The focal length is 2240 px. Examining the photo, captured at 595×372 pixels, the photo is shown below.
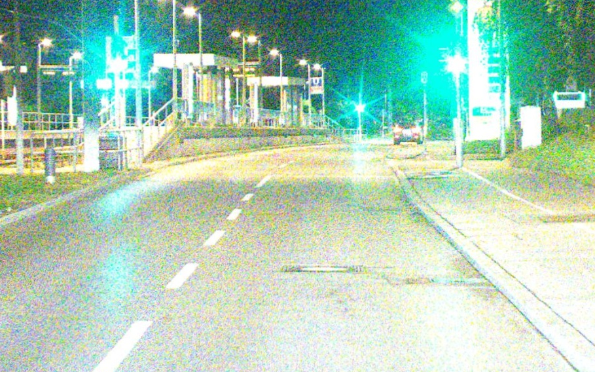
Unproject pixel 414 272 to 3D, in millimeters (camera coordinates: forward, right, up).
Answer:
(21865, 1144, -842)

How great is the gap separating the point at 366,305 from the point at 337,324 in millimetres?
1461

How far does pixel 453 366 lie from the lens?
1375 cm

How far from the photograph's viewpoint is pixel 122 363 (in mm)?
13824

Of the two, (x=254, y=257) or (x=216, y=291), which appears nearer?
(x=216, y=291)

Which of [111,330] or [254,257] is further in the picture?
[254,257]

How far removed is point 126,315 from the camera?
17.0 metres

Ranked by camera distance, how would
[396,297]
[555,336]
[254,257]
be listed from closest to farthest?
[555,336], [396,297], [254,257]

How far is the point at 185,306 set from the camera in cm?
1781

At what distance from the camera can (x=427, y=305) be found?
18.1 m

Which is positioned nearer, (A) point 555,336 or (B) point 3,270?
(A) point 555,336

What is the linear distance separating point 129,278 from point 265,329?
4.79 metres

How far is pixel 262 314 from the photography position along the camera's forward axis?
1724cm

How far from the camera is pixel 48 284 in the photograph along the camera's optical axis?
19725mm

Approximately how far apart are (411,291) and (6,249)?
22.6ft

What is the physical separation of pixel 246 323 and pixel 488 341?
2033 mm

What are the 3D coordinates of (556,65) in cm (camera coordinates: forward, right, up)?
(7653, 885, 409)

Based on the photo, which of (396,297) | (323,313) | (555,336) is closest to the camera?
(555,336)

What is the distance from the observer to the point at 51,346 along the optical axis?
49.2ft

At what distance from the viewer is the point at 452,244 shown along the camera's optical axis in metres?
26.5

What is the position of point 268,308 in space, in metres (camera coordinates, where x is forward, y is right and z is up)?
(17.84, -0.23, -0.97)

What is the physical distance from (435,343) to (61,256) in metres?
9.35

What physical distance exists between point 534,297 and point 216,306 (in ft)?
8.31
